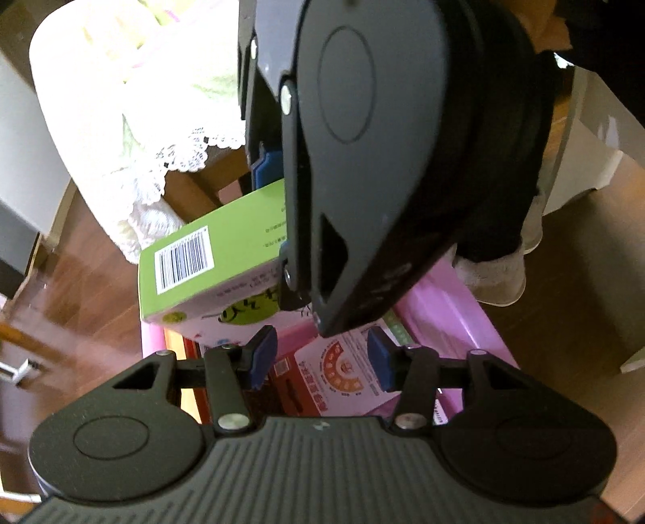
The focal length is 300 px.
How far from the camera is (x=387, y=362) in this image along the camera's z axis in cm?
9.9

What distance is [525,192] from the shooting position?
262mm

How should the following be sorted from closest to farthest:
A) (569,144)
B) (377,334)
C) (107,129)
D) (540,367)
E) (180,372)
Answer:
(180,372)
(377,334)
(107,129)
(569,144)
(540,367)

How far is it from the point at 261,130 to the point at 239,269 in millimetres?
47

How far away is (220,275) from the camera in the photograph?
0.091 metres

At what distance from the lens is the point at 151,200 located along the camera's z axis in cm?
29.2

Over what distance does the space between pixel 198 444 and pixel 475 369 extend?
0.077 meters

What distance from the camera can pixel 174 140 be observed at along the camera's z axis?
24.0 cm

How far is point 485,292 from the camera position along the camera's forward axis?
0.347m

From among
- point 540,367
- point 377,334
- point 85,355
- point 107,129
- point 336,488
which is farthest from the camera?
point 85,355

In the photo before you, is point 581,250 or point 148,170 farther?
point 581,250

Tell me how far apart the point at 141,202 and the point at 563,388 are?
2.011 ft

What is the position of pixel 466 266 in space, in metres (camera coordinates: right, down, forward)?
(0.175, 0.004, 0.340)

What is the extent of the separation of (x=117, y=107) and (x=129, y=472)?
0.328 metres

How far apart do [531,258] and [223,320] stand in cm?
49.5

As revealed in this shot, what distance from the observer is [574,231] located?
0.404 metres

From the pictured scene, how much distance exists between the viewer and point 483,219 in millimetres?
287

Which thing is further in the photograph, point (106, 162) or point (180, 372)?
point (106, 162)

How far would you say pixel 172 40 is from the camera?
246 mm

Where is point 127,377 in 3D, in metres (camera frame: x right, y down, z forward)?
(-0.059, 0.035, 0.071)

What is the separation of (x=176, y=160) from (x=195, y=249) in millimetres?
204

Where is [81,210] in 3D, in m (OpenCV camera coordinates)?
(-1.295, -0.281, 1.205)

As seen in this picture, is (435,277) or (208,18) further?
(208,18)
